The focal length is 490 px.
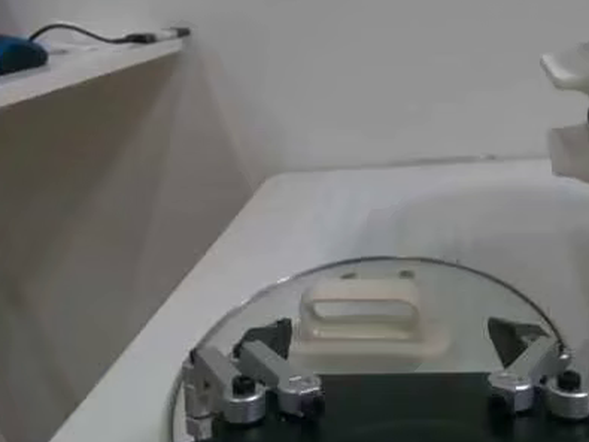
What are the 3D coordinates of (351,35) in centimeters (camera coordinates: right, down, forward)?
(7.6, -24.5, 63.8)

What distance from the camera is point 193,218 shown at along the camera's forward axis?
0.826m

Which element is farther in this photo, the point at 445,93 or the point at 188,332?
the point at 445,93

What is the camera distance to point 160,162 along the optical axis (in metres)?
0.796

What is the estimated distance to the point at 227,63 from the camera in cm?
70.3

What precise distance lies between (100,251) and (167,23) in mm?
413

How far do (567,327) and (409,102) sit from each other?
39.6 centimetres

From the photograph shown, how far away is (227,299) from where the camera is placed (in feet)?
1.550

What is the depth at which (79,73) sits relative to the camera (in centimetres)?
53.3

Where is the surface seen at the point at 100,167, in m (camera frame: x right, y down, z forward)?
(-0.303, -0.085, 0.827)

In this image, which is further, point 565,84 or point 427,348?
point 427,348

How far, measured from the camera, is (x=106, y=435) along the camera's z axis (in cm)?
35.5

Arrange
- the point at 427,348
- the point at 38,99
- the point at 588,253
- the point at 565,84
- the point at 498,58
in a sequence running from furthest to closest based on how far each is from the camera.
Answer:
the point at 38,99
the point at 498,58
the point at 588,253
the point at 427,348
the point at 565,84

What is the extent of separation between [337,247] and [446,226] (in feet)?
0.395

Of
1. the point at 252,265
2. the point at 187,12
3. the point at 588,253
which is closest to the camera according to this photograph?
the point at 588,253

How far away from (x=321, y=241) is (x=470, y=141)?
27.7 centimetres

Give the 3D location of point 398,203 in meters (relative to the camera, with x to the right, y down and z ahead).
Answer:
(0.128, -0.021, 0.586)

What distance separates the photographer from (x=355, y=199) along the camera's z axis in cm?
62.1

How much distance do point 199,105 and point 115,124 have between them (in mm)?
141

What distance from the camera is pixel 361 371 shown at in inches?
13.26

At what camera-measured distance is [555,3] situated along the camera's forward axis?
1.809ft

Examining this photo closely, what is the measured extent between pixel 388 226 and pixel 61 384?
0.864 metres

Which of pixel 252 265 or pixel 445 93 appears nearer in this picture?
pixel 252 265
